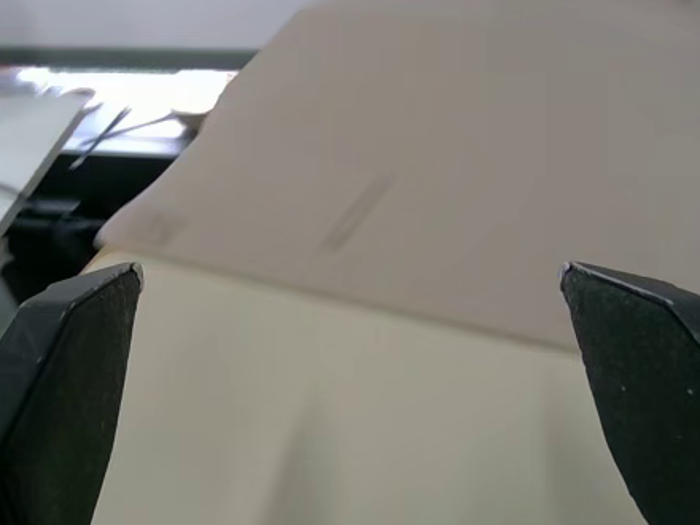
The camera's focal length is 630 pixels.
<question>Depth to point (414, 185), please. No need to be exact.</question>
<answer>30cm or so.</answer>
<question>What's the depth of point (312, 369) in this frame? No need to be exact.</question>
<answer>Estimated at 21cm.</answer>
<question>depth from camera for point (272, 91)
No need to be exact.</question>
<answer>The camera is 38cm from point (272, 91).</answer>
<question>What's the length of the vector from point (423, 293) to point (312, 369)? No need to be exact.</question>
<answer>5cm or so.</answer>
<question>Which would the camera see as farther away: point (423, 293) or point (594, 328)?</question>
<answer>The farther one is point (423, 293).</answer>
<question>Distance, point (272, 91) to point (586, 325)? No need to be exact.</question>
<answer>Roughly 31cm in a straight line.</answer>
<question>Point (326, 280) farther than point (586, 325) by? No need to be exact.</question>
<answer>I'd say 15cm.</answer>
